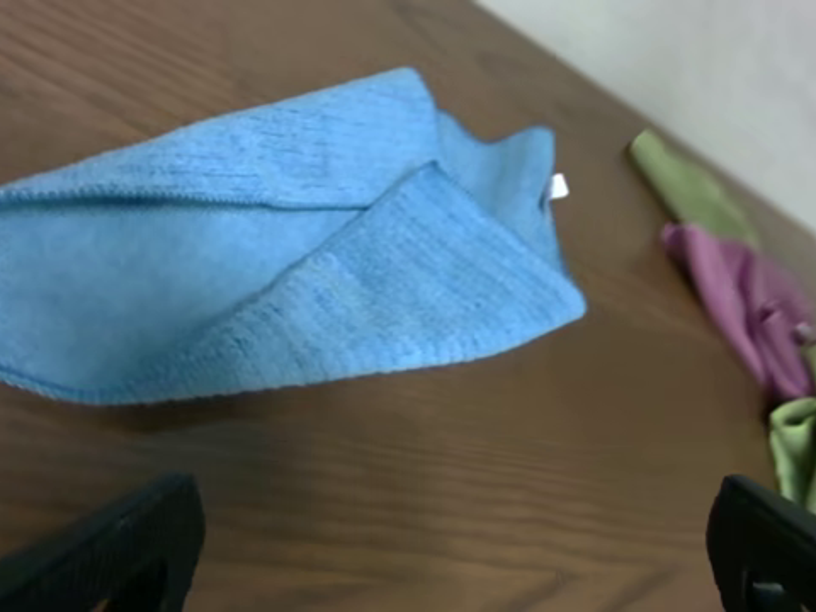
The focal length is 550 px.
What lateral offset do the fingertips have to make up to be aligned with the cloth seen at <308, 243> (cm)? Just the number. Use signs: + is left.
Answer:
6.9
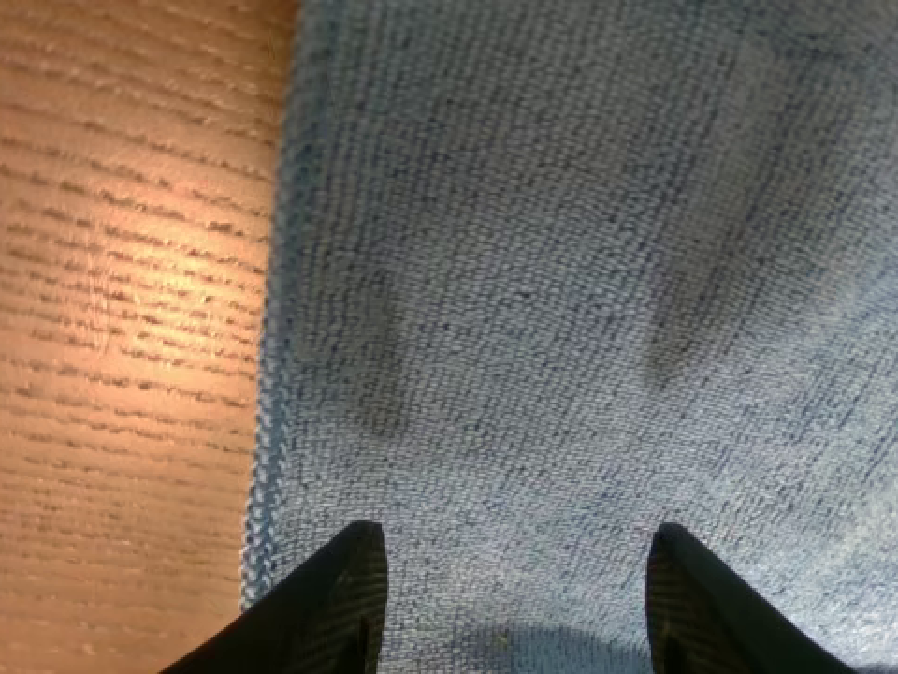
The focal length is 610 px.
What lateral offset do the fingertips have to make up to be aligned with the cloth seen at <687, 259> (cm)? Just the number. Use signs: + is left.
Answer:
-3.2
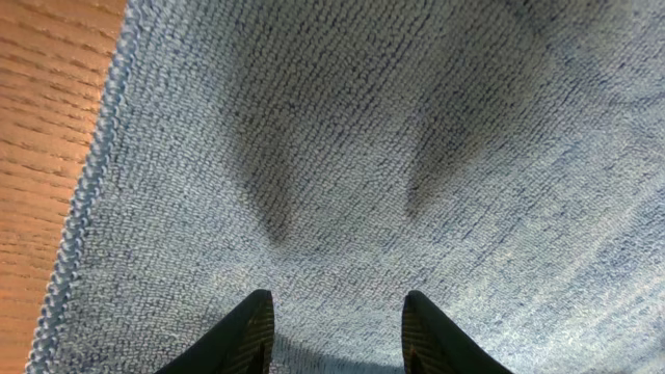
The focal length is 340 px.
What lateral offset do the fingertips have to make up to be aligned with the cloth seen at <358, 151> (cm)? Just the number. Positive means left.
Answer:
-0.8
